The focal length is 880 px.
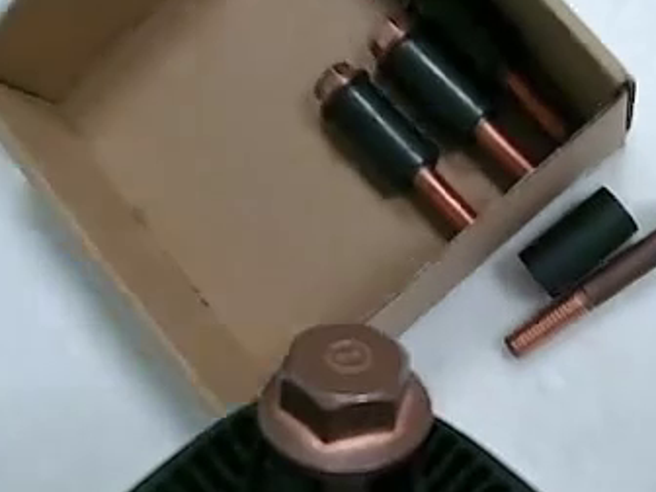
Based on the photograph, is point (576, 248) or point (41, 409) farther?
point (41, 409)

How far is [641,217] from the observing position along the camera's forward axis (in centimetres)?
27.9

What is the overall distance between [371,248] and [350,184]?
0.024 m

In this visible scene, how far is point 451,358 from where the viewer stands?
0.960 ft

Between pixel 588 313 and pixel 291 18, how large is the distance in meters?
0.148

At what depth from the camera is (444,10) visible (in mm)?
289

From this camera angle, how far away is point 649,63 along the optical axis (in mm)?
285

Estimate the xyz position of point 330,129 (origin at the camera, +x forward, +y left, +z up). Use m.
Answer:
(0.314, -0.001, 0.041)

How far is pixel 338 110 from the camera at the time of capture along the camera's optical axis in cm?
29.6

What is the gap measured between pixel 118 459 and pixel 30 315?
6.7 cm

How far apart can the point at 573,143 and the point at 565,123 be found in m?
0.042

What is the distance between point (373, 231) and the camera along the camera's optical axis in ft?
0.999

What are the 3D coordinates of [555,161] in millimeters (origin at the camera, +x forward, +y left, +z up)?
(244, -63, 24)

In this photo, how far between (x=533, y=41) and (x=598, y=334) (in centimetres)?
9.4

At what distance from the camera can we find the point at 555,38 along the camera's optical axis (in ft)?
0.825

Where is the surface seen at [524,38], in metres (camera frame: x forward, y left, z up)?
(0.274, -0.061, 0.064)

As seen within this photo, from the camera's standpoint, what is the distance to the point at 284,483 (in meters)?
0.116

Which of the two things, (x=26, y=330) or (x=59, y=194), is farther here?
(x=26, y=330)

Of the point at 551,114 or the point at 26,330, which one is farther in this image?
the point at 26,330

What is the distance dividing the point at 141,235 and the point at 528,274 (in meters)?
0.139

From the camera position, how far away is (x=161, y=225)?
0.332m
